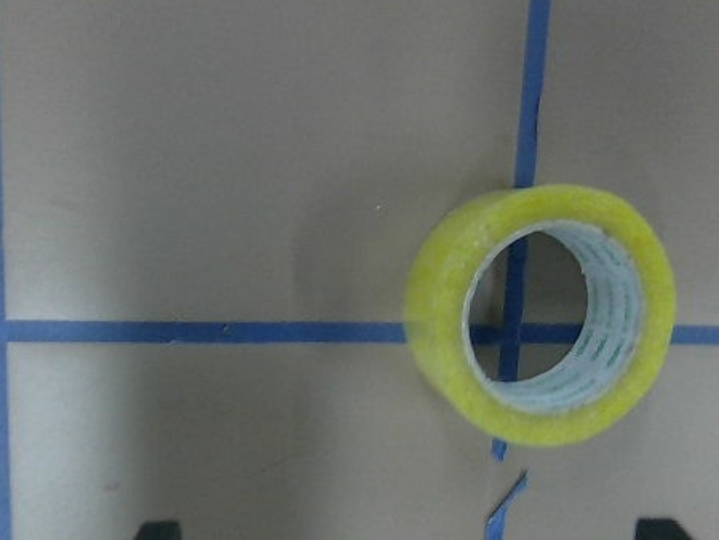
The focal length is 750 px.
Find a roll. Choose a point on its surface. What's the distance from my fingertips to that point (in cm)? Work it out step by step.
Where the fingertips would meet: pixel (405, 539), depth: about 15.9 cm
Roll: pixel (556, 408), depth: about 32.5 cm
Forward = object depth - fingertip depth = 32.5 - 15.9 = 16.6 cm
Right of the fingertips: about 7.7 cm
Down from the fingertips: about -1.7 cm
Total distance = sqrt(forward^2 + right^2 + down^2) = sqrt(16.6^2 + 7.7^2 + (-1.7)^2) = 18.4 cm
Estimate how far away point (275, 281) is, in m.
0.343
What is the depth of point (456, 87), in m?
0.339
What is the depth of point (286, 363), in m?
0.350
